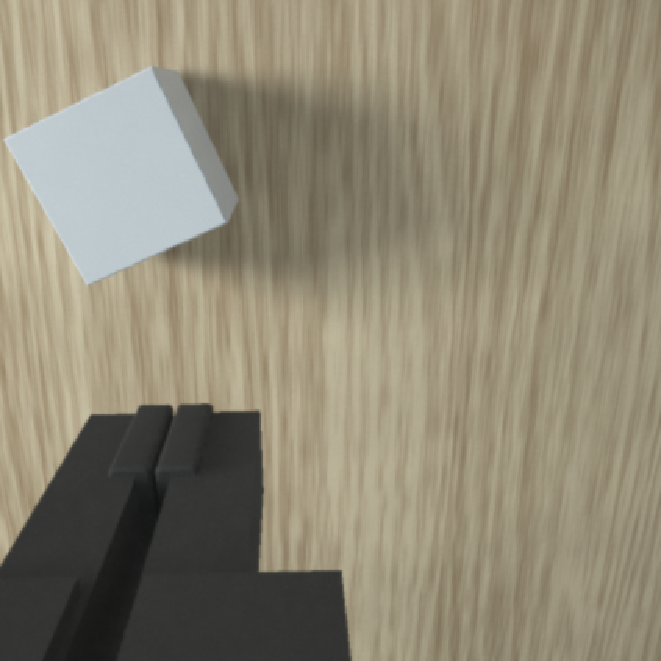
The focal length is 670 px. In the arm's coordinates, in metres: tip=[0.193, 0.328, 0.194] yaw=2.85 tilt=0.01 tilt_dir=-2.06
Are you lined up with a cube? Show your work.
Cube: pixel (125, 172)
Spot straight below the gripper: (235, 266)
Error right in the image ≈ -0.027 m
Error up in the image ≈ 0.040 m
Image right, in the arm's axes = (cos(yaw), sin(yaw)) = (cos(2.85), sin(2.85)) = (-0.958, 0.287)
Image up, in the arm's axes = (-sin(yaw), cos(yaw)) = (-0.287, -0.958)
Move = error right * image right + error up * image up = -0.027 * (-0.958, 0.287) + 0.040 * (-0.287, -0.958) = (0.014, -0.046) m
New position = tip + move = (0.193, 0.328) + (0.014, -0.046) = (0.207, 0.282) m
Distance to move = sqrt(0.014^2 + (-0.046)^2) = 0.048 m
Lined up (within 0.02 m)? 0.048 >= 0.02, so no
